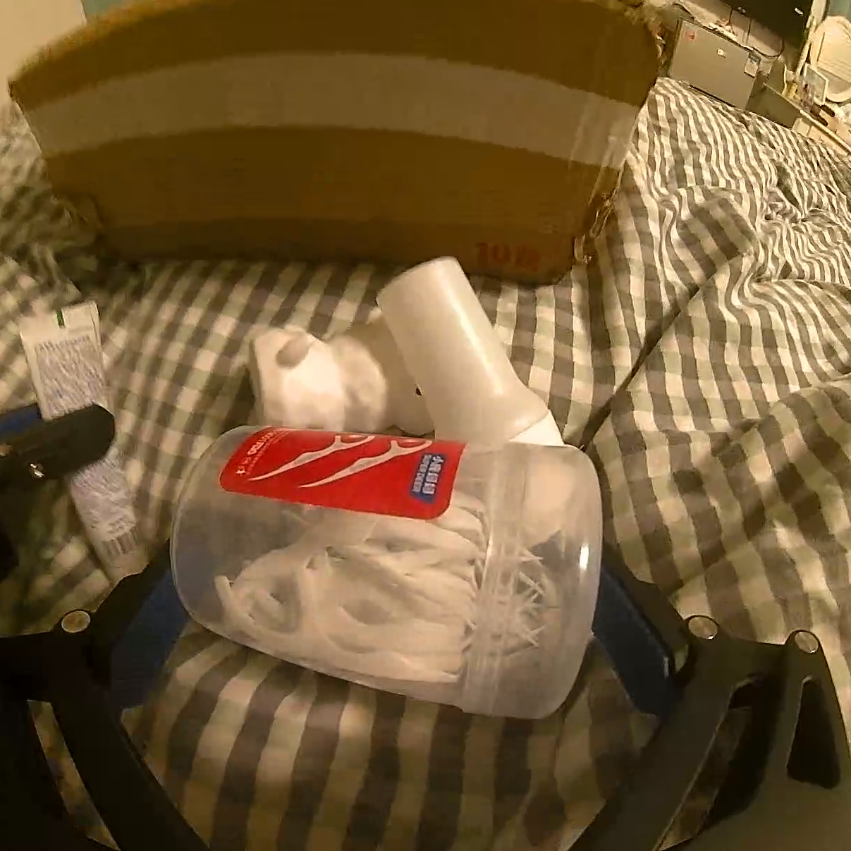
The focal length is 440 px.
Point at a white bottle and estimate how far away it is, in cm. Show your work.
Pixel: (454, 357)
Opposite edges: (421, 392), (503, 347)
Span in the image = sqrt((503 - 421)^2 + (392 - 347)^2) = 94 px
Actual span ≈ 3.1 cm
Depth = focal length * actual span / span in the image = 440 * 3.1 / 94 = 14.5 cm
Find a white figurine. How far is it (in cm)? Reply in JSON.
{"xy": [320, 378], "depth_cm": 14.2}
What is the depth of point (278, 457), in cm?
10.4
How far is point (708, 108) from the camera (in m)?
0.292
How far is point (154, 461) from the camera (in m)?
0.168
